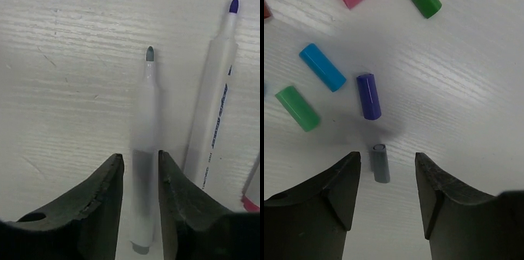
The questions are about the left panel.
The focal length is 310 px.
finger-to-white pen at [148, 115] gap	3 cm
